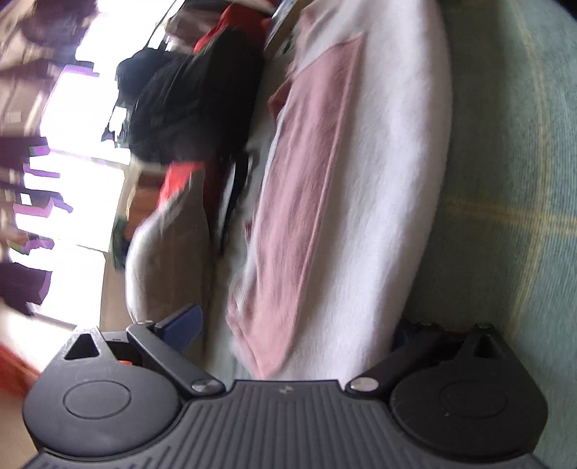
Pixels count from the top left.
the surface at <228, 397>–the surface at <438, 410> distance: 4.8 centimeters
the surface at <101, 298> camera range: 201.4 centimeters
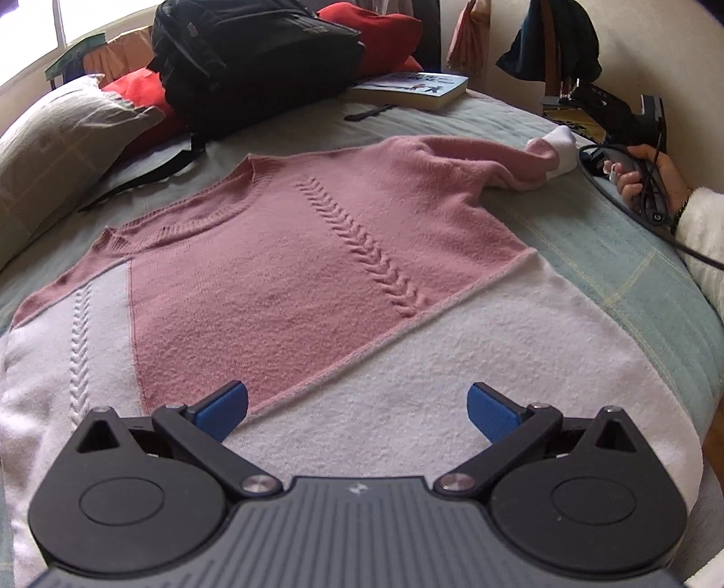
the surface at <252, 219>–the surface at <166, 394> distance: 16.7 centimeters
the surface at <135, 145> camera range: 44.1 centimeters
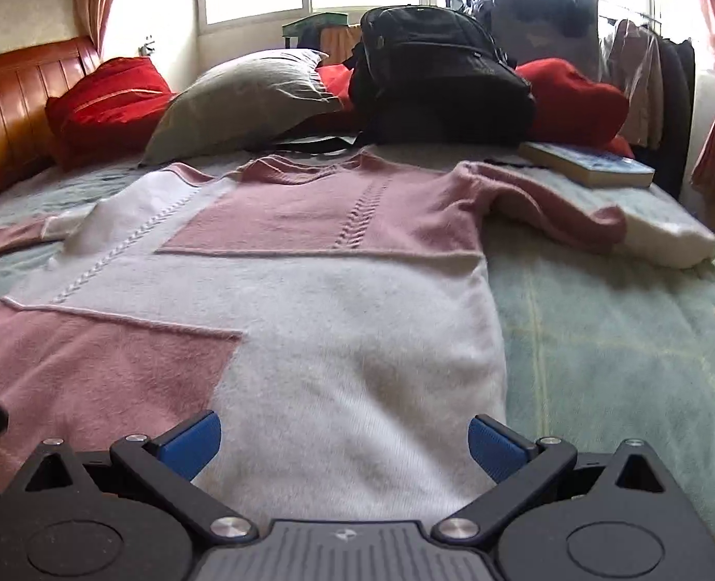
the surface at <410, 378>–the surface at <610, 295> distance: 19.4 centimeters
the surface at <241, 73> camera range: 76.7 centimeters
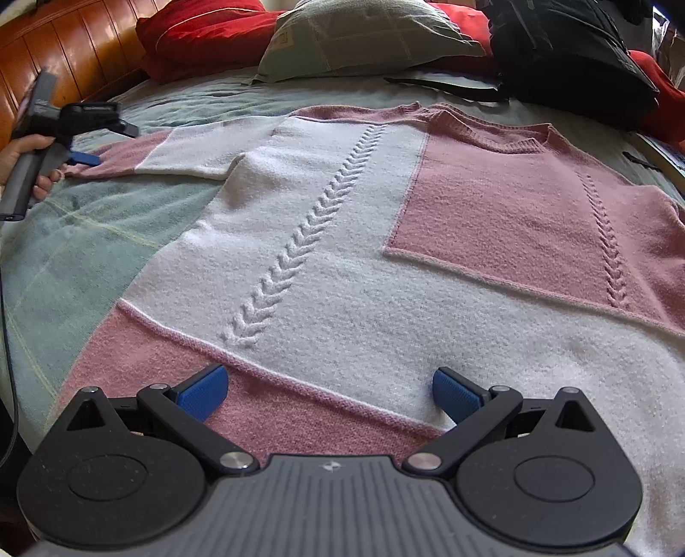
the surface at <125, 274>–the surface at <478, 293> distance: 25.0 centimeters
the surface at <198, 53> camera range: 63.6 centimeters
